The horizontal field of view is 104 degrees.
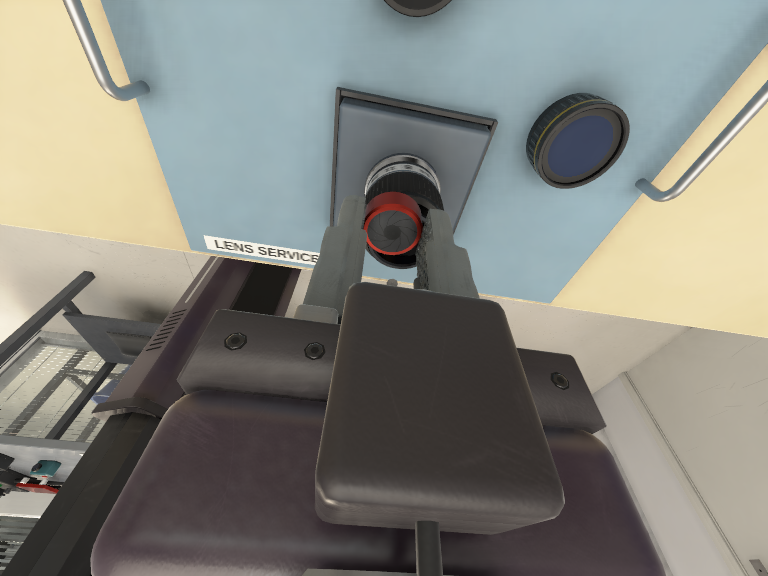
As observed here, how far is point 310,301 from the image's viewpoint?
91 millimetres

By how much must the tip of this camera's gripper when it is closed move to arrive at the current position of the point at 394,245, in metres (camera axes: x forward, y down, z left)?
(0.003, 0.010, -0.001)

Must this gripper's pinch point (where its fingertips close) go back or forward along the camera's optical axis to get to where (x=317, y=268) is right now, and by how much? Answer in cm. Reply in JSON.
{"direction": "back", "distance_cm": 5.2}

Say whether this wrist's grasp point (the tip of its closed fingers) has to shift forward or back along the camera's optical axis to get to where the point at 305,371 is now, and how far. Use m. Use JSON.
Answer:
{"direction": "back", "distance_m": 0.090}

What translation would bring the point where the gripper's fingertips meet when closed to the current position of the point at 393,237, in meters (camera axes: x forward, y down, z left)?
(-0.001, 0.006, 0.000)

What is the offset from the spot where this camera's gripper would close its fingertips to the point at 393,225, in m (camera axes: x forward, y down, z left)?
(-0.006, 0.001, 0.000)

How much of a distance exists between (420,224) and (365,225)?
28 mm

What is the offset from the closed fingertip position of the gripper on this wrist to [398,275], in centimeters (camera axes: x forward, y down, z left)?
(18.4, 1.8, -1.2)

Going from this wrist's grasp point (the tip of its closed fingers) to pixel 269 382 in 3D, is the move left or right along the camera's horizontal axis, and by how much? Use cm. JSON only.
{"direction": "left", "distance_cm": 2.8}

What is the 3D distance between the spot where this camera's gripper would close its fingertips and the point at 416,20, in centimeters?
14.1

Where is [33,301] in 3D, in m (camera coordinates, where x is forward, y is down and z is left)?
(1.702, 0.077, 2.003)

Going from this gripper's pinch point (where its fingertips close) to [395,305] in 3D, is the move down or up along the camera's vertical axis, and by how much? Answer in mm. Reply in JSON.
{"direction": "down", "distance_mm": 35}

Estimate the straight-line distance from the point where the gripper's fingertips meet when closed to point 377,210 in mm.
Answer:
15

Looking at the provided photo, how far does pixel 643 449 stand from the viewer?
1793 millimetres

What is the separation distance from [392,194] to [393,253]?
0.102 ft

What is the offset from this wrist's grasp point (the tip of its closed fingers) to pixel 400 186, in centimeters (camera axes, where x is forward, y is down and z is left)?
(3.1, -3.1, -0.6)

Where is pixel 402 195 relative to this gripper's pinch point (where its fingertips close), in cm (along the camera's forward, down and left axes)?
(-0.6, -1.4, -0.5)

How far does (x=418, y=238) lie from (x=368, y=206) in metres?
0.03

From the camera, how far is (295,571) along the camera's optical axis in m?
0.04

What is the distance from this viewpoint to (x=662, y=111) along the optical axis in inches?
8.53
